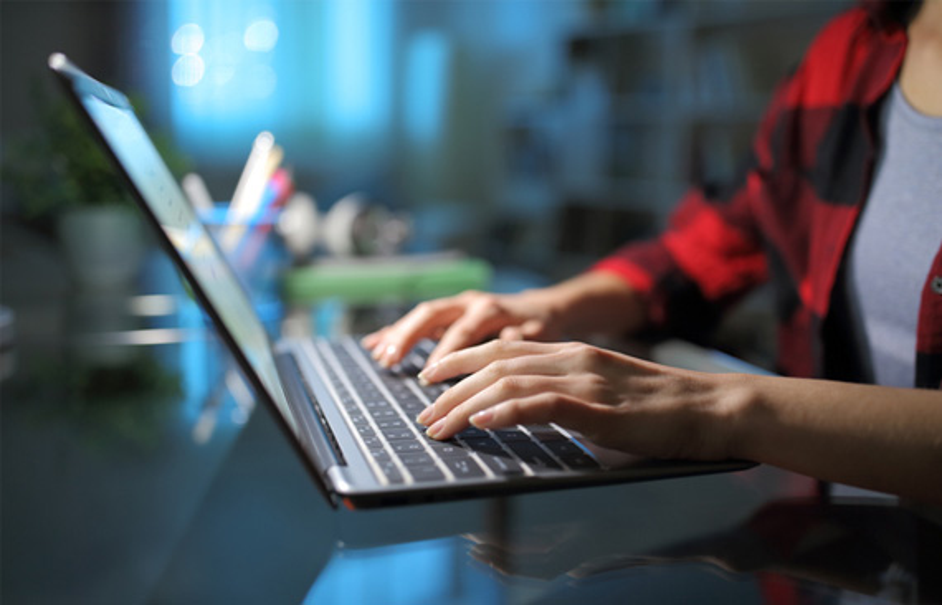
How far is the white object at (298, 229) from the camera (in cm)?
144.6
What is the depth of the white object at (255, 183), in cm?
135.9
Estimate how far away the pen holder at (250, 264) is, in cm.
127.3
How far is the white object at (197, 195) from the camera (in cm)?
135.2
